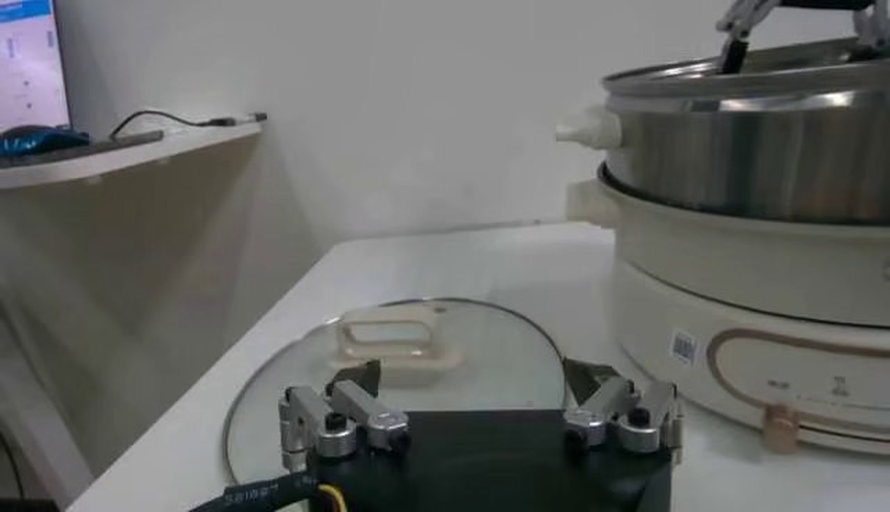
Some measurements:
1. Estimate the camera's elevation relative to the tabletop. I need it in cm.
23.8 cm
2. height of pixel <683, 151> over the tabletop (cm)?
17.8 cm
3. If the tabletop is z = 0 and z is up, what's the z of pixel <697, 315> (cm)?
7.9 cm
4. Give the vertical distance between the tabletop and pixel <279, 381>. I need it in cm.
0.0 cm
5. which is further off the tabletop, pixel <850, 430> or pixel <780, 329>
Pixel <780, 329>
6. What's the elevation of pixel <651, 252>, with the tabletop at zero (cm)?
10.9 cm
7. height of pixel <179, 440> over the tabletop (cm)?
0.0 cm
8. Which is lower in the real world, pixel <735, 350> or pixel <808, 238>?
Pixel <735, 350>
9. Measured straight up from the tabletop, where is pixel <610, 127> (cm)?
18.8 cm
